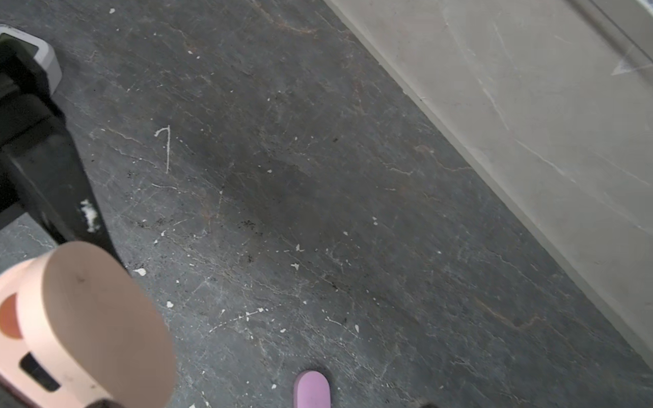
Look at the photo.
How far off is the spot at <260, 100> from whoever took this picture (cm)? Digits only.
52.8
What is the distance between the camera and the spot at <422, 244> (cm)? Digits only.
54.7
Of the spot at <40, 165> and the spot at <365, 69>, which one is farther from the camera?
spot at <365, 69>
